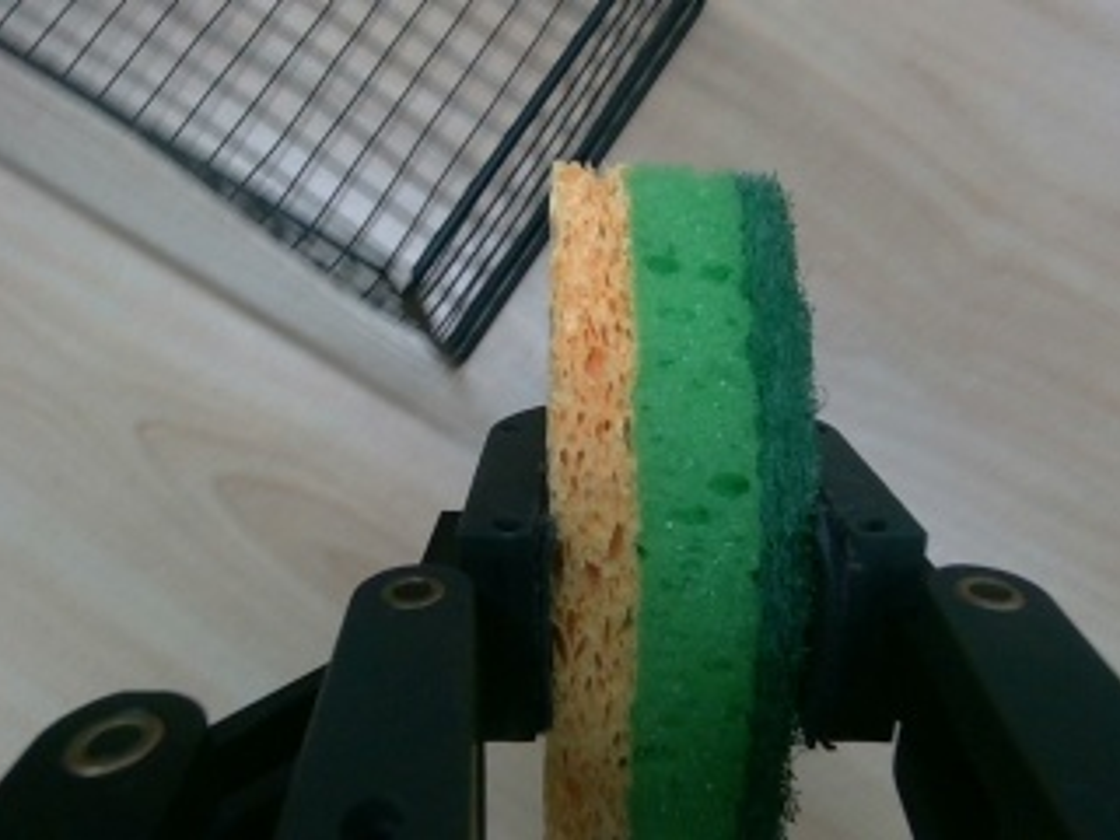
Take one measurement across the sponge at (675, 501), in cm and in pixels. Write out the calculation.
Real size ≈ 2.7 cm
Edges: (549, 501), (808, 503)
Size in the image = √((808 − 549)² + (503 − 501)²) = 259 px
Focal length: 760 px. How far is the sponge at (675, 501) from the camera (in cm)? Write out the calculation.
Distance = focal length × real size ÷ size in the image = 760 × 2.7 ÷ 259 = 7.9 cm
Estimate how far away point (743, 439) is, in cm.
7.8
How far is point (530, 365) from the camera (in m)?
0.22
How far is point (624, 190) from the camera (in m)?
0.09
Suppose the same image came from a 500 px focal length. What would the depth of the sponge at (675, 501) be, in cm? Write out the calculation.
Distance = focal length × real size ÷ size in the image = 500 × 2.7 ÷ 259 = 5.2 cm
